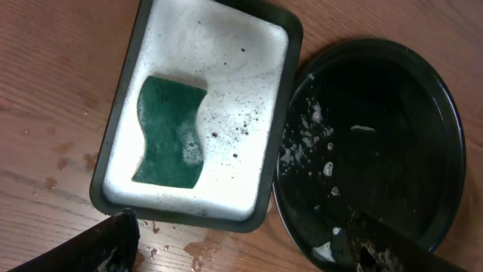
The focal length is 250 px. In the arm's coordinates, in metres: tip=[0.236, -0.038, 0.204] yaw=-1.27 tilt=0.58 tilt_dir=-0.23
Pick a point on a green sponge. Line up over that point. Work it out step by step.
Green sponge: at (170, 131)
Where the gripper would land: (189, 172)
Gap right in the picture ≈ -0.022 m
Gap up in the picture ≈ 0.044 m
Picture right, in the arm's axes = (cos(yaw), sin(yaw)) = (cos(-1.27), sin(-1.27)) = (0.296, -0.955)
Picture up, in the arm's axes = (-sin(yaw), cos(yaw)) = (0.955, 0.296)
Move = gap right * picture right + gap up * picture up = -0.022 * (0.296, -0.955) + 0.044 * (0.955, 0.296) = (0.036, 0.034) m
Target = tip + move = (0.236, -0.038) + (0.036, 0.034) = (0.272, -0.004) m
Length of the move = sqrt(0.036^2 + 0.034^2) = 0.050 m
Lined up before the move (within 0.02 m)? 0.050 >= 0.02, so no
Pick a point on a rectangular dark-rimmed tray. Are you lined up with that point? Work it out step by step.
Rectangular dark-rimmed tray: at (111, 134)
Where the gripper would land: (189, 172)
Gap right in the picture ≈ -0.082 m
Gap up in the picture ≈ 0.040 m
Picture right, in the arm's axes = (cos(yaw), sin(yaw)) = (cos(-1.27), sin(-1.27)) = (0.296, -0.955)
Picture up, in the arm's axes = (-sin(yaw), cos(yaw)) = (0.955, 0.296)
Move = gap right * picture right + gap up * picture up = -0.082 * (0.296, -0.955) + 0.040 * (0.955, 0.296) = (0.014, 0.090) m
Target = tip + move = (0.236, -0.038) + (0.014, 0.090) = (0.250, 0.052) m
Length of the move = sqrt(0.014^2 + 0.090^2) = 0.091 m
Lined up (within 0.02 m)? 0.091 >= 0.02, so no
